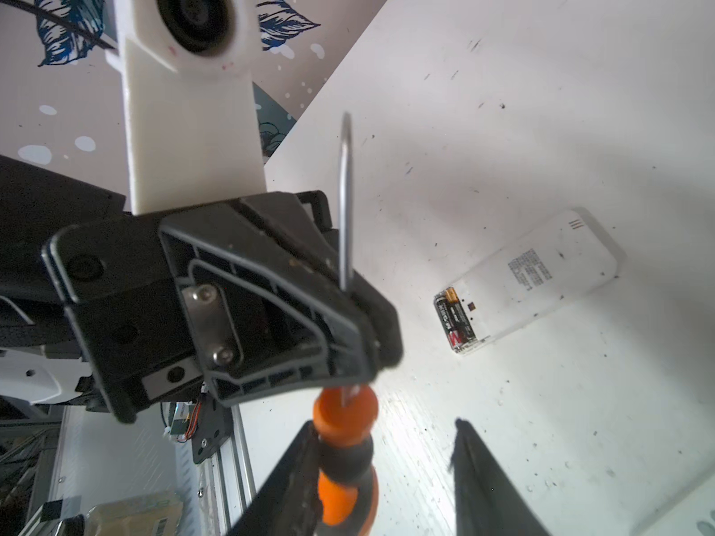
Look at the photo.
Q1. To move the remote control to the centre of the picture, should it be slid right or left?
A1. left

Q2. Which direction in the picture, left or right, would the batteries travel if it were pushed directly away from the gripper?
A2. right

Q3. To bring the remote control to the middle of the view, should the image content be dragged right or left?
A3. left

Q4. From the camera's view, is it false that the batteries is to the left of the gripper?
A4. yes

